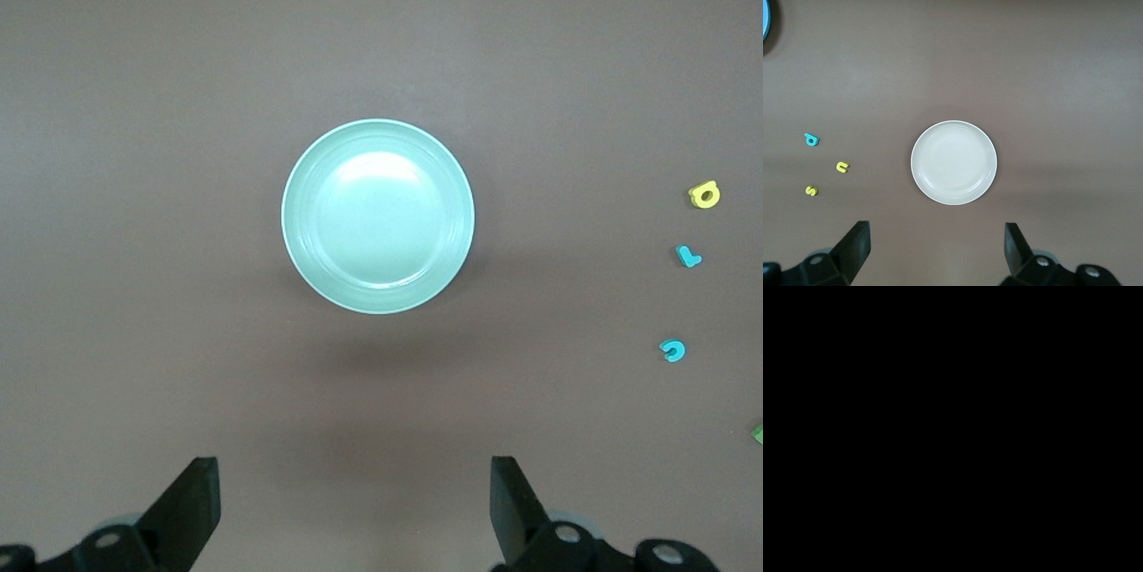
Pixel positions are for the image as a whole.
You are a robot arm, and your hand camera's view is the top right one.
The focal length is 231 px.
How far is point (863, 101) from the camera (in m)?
0.538
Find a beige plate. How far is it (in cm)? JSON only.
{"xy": [953, 162], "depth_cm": 54.7}
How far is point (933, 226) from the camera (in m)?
0.573
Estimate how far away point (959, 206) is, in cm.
56.5
